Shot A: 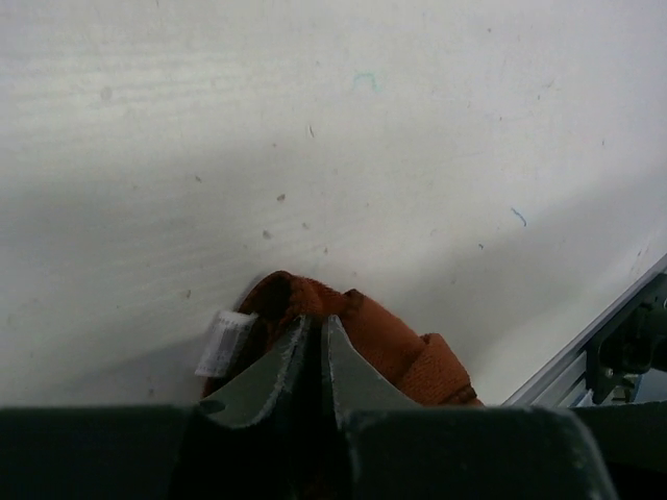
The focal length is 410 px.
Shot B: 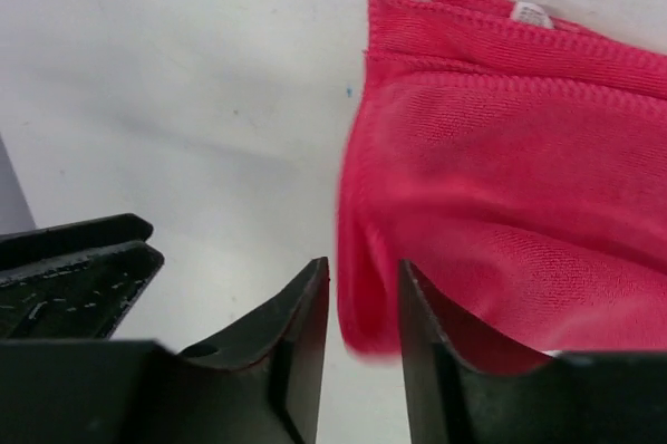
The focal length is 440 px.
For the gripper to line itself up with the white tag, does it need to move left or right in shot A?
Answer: left
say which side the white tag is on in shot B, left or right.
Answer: right
